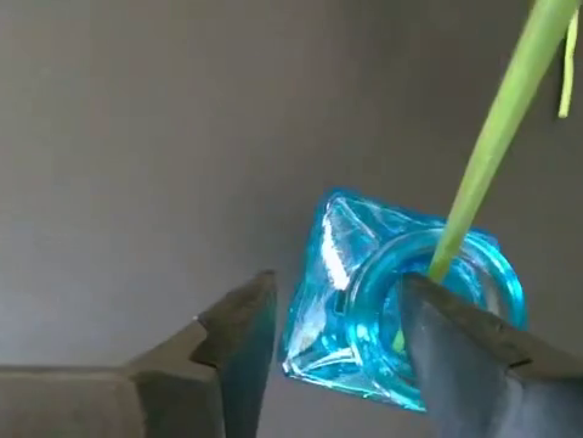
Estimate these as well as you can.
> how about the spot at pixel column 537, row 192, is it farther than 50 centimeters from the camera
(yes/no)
No
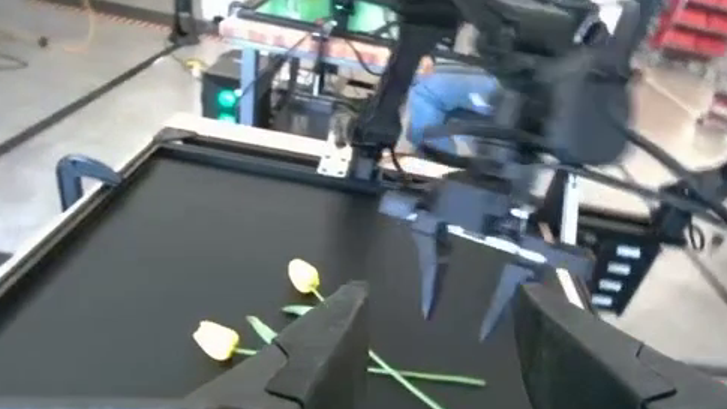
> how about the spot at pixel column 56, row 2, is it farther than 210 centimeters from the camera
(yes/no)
Yes
